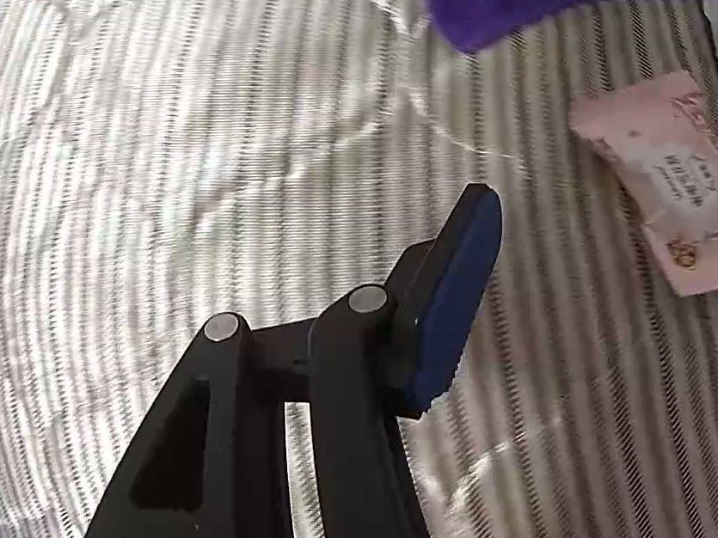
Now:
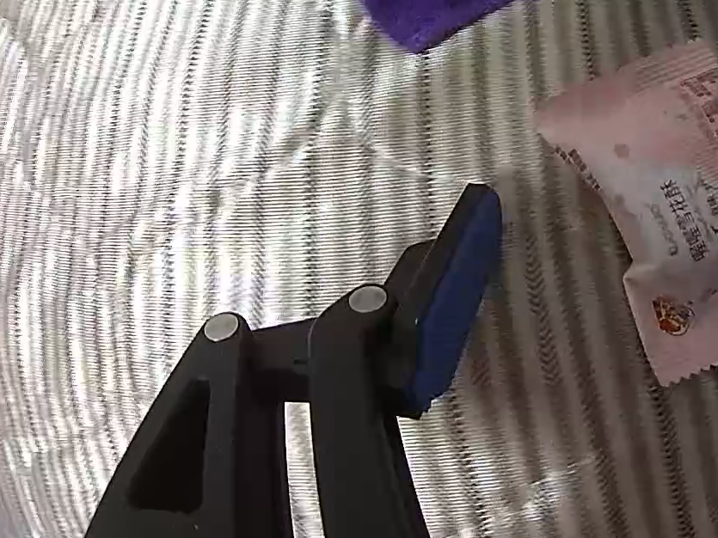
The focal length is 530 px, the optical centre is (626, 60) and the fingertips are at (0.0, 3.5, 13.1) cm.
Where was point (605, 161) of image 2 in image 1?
[622, 141]
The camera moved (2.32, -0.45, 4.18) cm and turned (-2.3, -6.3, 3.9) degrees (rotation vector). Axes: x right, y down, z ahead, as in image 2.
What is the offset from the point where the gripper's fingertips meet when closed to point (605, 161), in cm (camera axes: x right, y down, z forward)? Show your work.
Same point in image 1: (622, 141)
Lens distortion: small
With the camera's turn undone = (622, 141) rotated by (2.3, 6.3, -3.9) degrees = (685, 118)
Disparity in x = 685 − 605 = 80 px
Pixels from centre = 685 − 626 = 59 px
Depth = (focal length × move right − pixels from centre × move ahead) ÷ disparity = (530 × 2.32 − 59 × 4.18) ÷ 80 = (1229.6 − 246.62) ÷ 80 = 982.98 ÷ 80 = 12.3 cm
Right of the camera = (x − centre x) × depth ÷ focal length = (605 − 626) × 12.3 ÷ 530 = -0.5 cm
Down from the camera = (y − centre y) × depth ÷ focal length = (161 − 60) × 12.3 ÷ 530 = 2.3 cm
From the fingertips = (right, down, depth) − fingertips = (-0.5, 2.3, 12.3) − (0.0, 3.5, 13.1) = (-0.5, -1.2, -0.8) cm
Would the fingertips close on that exact spot? maybe
